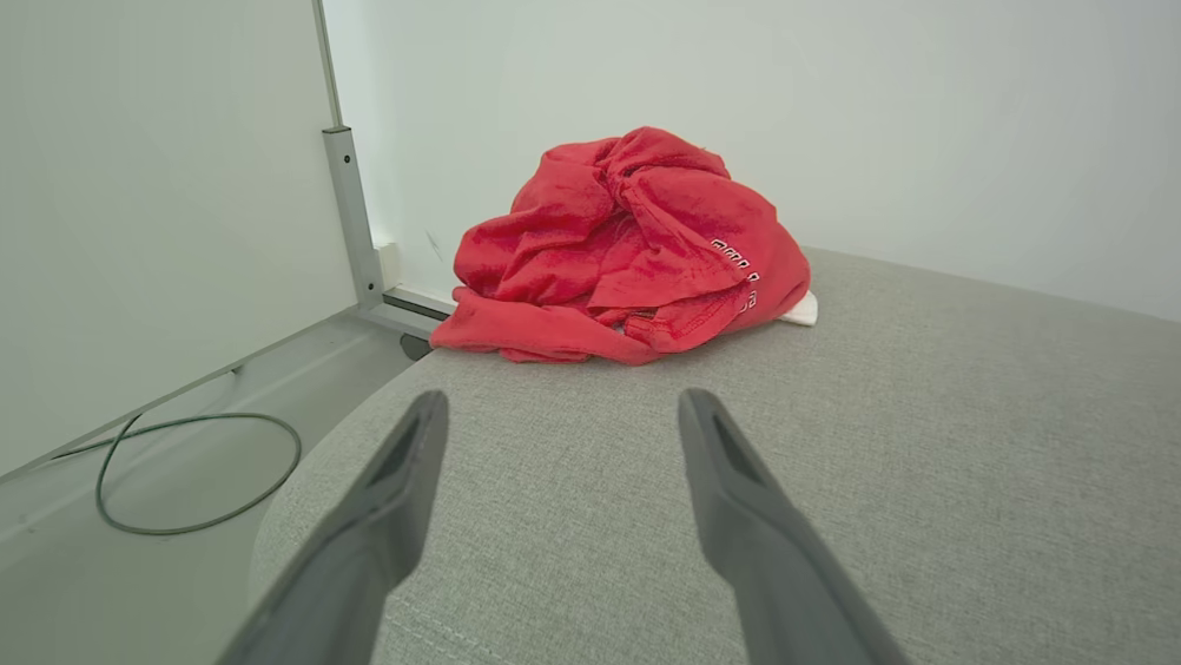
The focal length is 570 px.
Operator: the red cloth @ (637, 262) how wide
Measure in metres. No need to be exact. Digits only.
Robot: 0.22
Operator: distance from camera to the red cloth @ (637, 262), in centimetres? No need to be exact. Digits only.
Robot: 38
